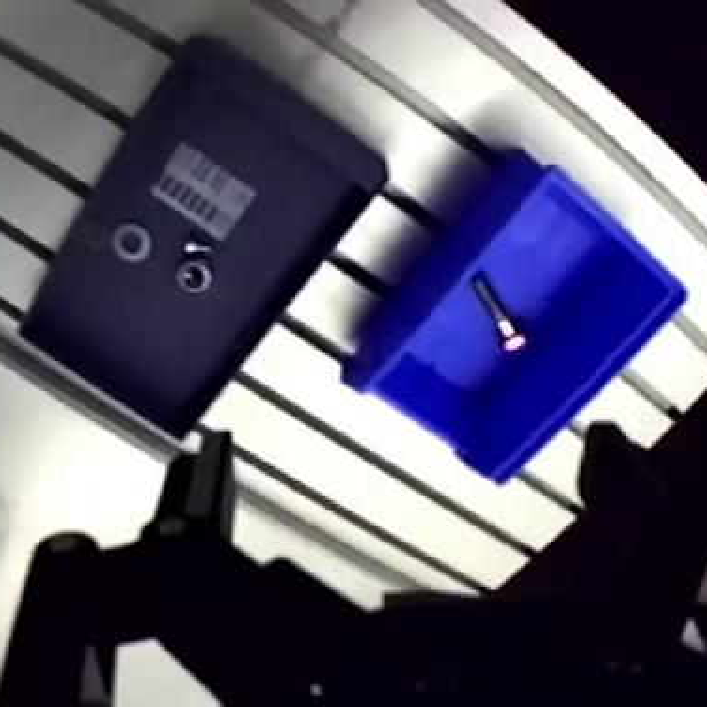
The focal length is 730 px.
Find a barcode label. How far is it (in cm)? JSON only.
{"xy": [198, 187], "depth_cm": 39.5}
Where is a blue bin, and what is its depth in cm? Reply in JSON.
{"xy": [589, 294], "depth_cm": 39.6}
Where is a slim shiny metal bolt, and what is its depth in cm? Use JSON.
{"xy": [504, 324], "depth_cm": 40.7}
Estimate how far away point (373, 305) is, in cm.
42.6
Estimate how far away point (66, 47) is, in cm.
36.9
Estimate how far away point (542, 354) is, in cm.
41.0
